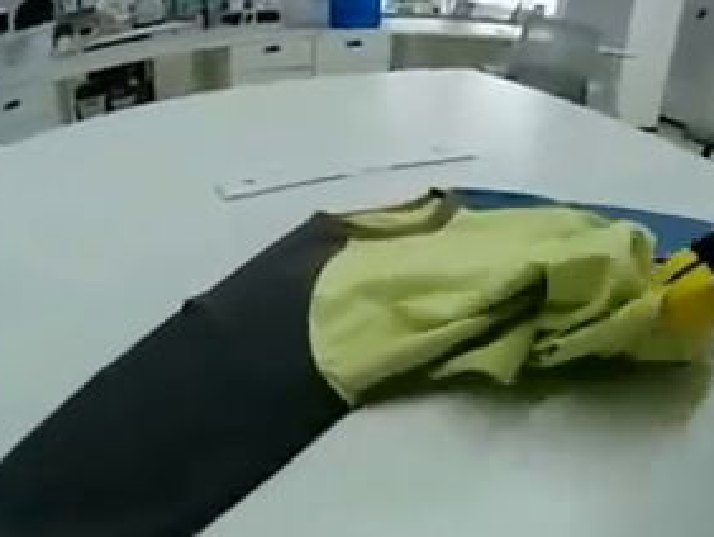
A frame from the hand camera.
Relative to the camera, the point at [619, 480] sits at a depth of 8.6 in.
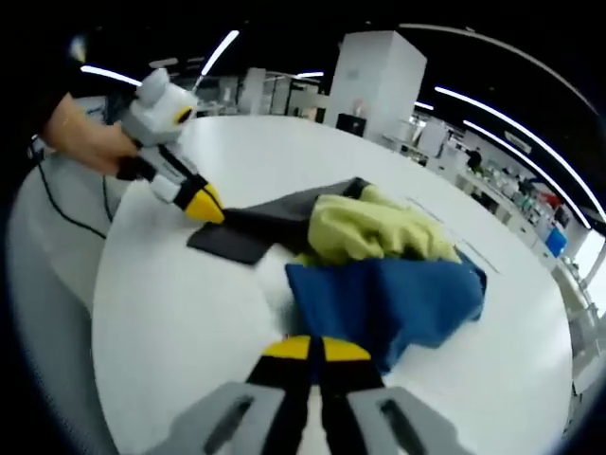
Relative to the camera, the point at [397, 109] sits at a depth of 91.9 in.
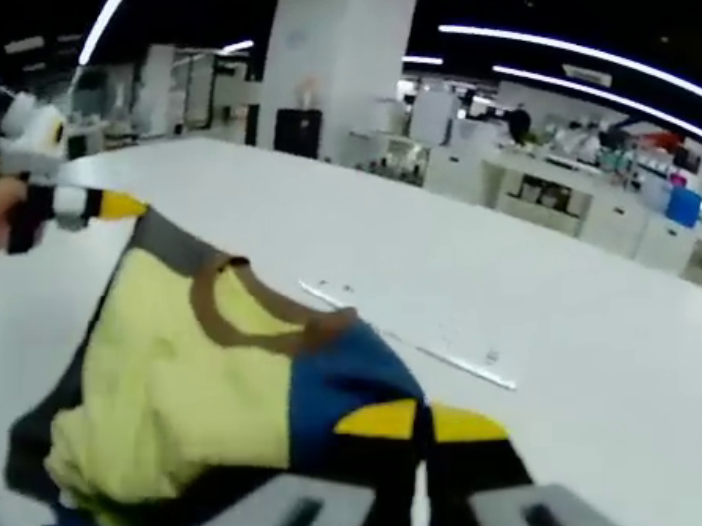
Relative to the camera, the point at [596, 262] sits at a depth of 23.1 in.
